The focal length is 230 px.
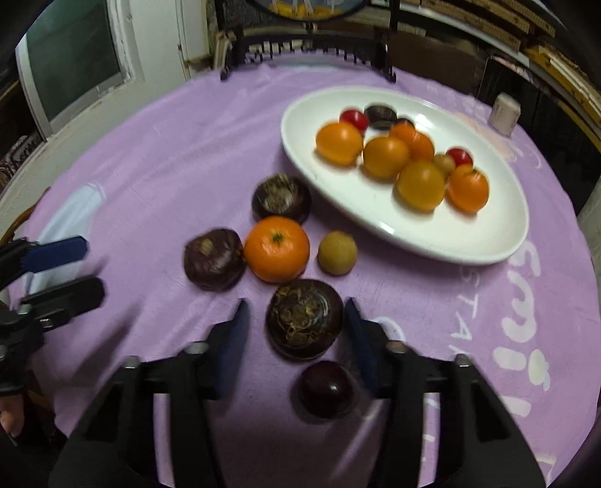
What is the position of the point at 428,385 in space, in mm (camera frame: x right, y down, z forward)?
(47, 50, 62)

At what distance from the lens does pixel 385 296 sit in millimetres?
132

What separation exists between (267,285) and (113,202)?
0.583 feet

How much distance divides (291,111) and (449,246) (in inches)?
7.02

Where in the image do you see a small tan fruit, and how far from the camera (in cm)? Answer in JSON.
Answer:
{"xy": [337, 252], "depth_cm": 12.9}

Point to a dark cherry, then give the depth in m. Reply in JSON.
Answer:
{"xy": [327, 388], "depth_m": 0.087}

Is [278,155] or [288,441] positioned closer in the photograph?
[288,441]

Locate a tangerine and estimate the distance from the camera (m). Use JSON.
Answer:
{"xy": [277, 247], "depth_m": 0.120}

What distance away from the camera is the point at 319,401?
8.4 centimetres

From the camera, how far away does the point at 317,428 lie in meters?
0.091

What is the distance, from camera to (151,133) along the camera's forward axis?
0.827 feet

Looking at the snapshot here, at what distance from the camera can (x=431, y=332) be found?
0.117 meters

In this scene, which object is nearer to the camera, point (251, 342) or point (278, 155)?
point (251, 342)

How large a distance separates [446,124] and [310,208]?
9.23 inches

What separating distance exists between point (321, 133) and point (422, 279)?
135 mm

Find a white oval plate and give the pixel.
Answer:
(301, 151)

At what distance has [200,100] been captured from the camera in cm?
31.5

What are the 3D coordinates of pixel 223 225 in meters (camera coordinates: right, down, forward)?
(-0.054, -0.014, 0.161)

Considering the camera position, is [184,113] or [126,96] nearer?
[184,113]

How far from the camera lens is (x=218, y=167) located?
193 mm

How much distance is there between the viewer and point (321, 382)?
0.090 meters
